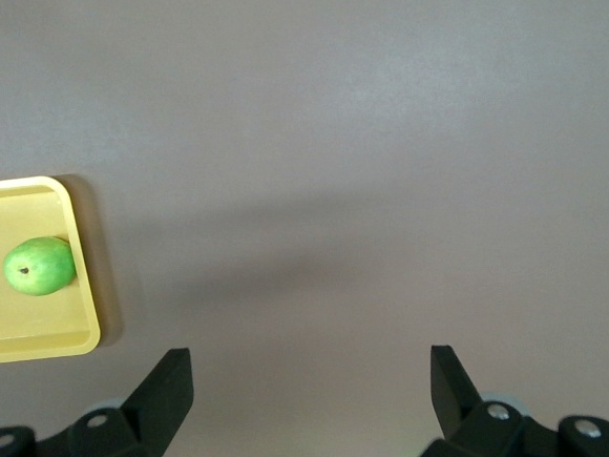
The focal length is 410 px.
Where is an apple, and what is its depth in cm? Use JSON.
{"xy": [39, 266], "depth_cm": 53.0}
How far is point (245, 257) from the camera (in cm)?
58.7
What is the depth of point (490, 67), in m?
0.529
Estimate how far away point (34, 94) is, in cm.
55.8
